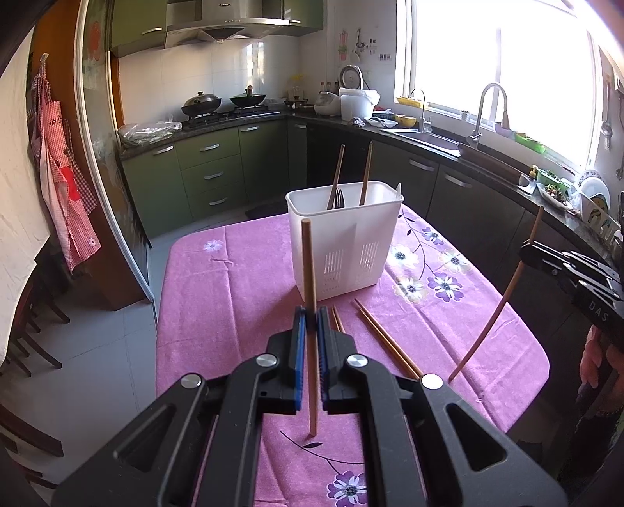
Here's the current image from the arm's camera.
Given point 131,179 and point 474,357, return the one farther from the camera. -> Point 131,179.
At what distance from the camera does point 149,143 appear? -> About 122.0 cm.
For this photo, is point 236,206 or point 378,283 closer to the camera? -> Point 378,283.
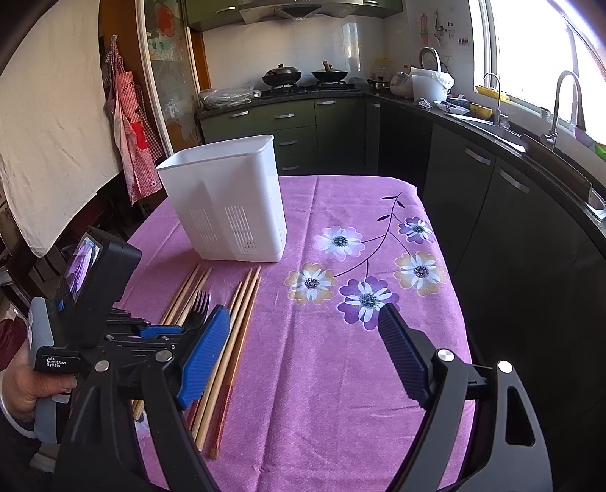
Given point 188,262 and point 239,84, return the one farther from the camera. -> Point 239,84.
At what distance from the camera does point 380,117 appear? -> About 131.4 cm.
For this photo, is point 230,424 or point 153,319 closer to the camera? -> Point 230,424.
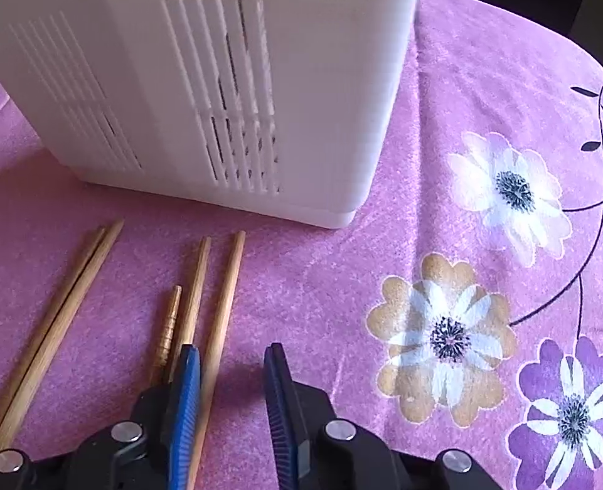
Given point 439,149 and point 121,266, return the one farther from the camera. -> Point 439,149.
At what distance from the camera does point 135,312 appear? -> About 13.5 cm.
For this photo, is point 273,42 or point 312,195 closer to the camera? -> Point 273,42.
